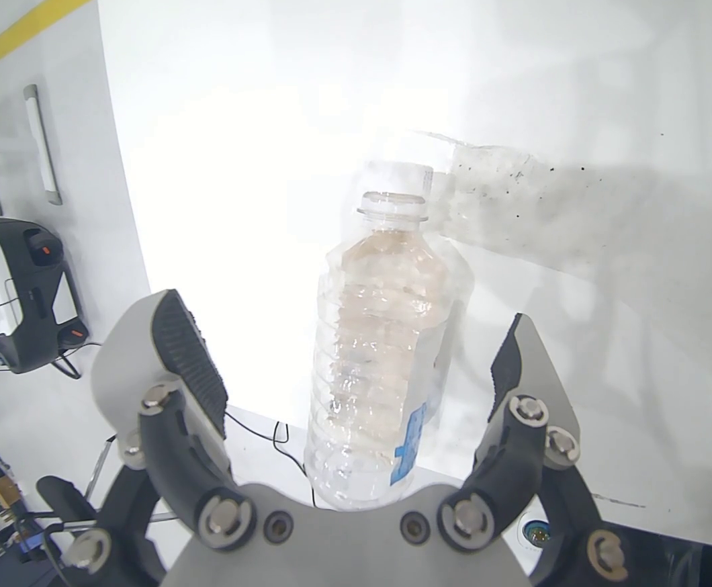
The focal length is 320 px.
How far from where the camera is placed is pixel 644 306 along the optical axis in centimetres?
14.2

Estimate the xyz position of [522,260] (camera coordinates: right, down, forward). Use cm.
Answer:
(8.2, -1.6, 15.8)

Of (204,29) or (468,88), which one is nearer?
(468,88)

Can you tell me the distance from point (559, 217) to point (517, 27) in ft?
0.27

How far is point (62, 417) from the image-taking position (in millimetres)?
1920

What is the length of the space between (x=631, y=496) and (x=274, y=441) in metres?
1.26

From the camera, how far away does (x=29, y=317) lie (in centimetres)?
128.2

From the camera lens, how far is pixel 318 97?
0.568ft

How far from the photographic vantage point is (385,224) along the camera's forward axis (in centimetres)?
17.9

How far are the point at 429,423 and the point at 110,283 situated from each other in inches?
61.22

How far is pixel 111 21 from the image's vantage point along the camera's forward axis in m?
0.21

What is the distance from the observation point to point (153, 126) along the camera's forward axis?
0.735 feet

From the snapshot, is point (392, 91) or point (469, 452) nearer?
point (392, 91)

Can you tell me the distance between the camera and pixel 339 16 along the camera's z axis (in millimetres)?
157

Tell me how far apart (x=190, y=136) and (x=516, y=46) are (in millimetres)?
198

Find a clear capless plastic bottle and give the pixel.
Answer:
(376, 346)

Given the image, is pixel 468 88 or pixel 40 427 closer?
pixel 468 88

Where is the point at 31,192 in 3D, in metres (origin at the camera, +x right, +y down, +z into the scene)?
(-1.471, -0.462, 1.351)
